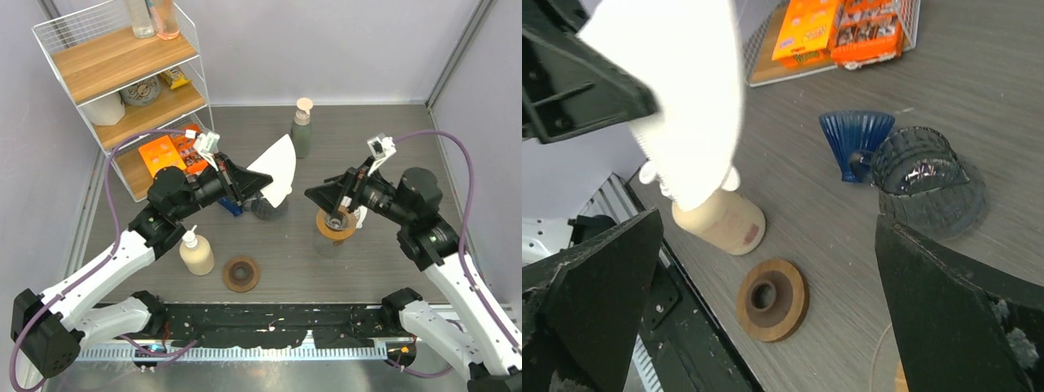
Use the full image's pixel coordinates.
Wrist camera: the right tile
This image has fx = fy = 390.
Please find the distance between the blue cone dripper at pixel (856, 142) and the gripper's fingertips.
Options: 0.205m | 0.538m | 0.332m
0.332m
Please find the distance between the filter at pixel (688, 96) and the gripper's fingertips.
Options: 0.157m | 0.604m | 0.080m | 0.308m
0.080m
